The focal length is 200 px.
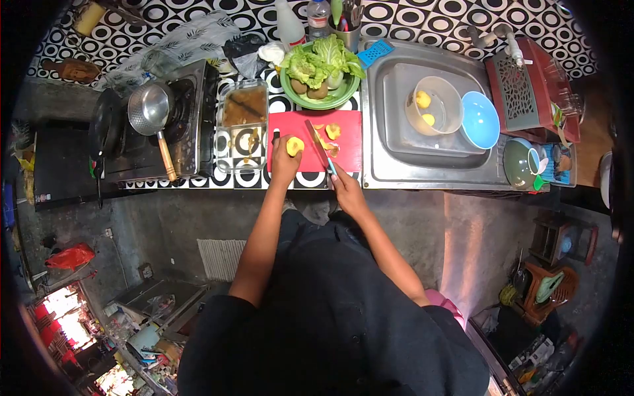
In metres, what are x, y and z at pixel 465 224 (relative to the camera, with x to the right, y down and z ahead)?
(1.256, 0.273, 1.347)

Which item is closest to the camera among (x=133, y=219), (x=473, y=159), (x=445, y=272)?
(x=473, y=159)

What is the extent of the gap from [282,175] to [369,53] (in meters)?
0.466

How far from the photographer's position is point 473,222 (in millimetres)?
1338

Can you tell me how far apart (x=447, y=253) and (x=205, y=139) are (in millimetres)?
1843

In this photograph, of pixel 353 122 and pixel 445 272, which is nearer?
pixel 353 122

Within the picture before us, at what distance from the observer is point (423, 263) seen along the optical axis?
1.411 meters

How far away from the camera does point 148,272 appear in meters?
1.560

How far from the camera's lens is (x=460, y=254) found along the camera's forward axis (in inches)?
55.08

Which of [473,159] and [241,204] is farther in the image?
[241,204]

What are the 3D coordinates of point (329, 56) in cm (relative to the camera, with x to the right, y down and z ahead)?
(3.5, -35.4, 44.4)

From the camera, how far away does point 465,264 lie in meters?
1.429

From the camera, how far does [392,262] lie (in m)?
0.401

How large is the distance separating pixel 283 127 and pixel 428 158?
0.479 m

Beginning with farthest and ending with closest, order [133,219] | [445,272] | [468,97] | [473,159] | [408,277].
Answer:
[133,219] > [445,272] > [473,159] > [468,97] > [408,277]

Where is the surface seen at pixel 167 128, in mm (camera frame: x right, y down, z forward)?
(-482, -207, 506)

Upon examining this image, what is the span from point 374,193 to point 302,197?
20.45 inches

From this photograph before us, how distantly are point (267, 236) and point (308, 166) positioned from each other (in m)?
0.252

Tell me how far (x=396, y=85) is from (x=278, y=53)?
38.2cm

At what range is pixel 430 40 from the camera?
1.525ft

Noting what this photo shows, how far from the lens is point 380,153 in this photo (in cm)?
56.5

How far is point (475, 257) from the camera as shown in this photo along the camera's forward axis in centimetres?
141.4

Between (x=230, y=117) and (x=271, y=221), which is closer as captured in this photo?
(x=271, y=221)
